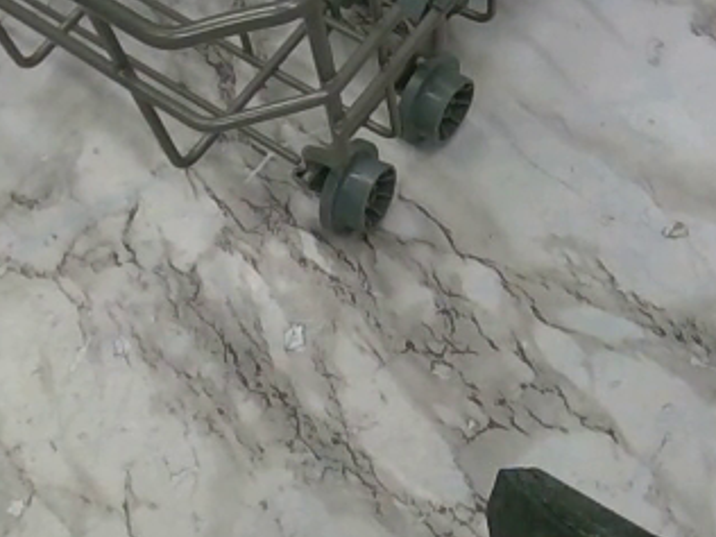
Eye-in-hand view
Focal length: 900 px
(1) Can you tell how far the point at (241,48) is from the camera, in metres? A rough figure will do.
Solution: 0.39m.
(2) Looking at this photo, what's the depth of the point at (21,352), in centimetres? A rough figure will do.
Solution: 35cm.
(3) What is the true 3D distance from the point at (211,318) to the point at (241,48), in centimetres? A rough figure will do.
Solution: 12cm.
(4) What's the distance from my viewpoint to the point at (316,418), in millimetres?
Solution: 323mm.
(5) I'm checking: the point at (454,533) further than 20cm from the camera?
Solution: Yes.
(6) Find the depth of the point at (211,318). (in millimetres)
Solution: 344mm.
